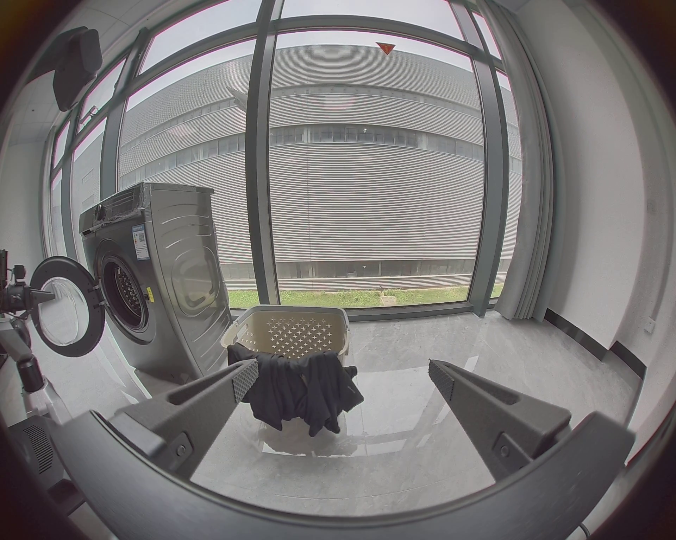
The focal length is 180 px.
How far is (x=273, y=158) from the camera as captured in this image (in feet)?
2.966

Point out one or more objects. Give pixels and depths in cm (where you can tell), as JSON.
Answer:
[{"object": "cream laundry basket", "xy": [296, 330], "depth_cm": 68.9}, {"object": "black garment", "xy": [296, 391], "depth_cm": 43.4}, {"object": "curtain", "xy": [525, 231]}, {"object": "grey washing machine", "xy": [170, 267], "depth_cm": 48.3}]

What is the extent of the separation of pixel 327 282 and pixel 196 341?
78.4 centimetres

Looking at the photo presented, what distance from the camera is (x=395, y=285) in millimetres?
1185

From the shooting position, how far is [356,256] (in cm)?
111.0

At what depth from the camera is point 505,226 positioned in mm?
907

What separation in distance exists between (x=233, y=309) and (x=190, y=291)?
0.660m

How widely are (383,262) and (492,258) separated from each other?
0.745m

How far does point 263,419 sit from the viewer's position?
42.2cm

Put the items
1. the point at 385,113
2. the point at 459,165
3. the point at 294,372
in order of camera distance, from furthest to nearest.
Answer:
the point at 459,165
the point at 385,113
the point at 294,372

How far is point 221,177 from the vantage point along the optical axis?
91.1 centimetres

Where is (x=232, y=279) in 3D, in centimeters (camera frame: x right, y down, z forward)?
(-71.0, 6.3, 112.2)

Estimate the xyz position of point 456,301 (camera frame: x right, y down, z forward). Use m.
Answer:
(0.906, 0.243, 1.250)

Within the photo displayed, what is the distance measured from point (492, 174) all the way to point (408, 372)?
1308 mm

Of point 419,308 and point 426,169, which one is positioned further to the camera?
point 419,308

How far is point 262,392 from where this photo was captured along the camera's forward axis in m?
0.412

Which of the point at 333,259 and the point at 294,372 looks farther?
the point at 333,259

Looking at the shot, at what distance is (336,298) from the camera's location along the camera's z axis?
1.195 m
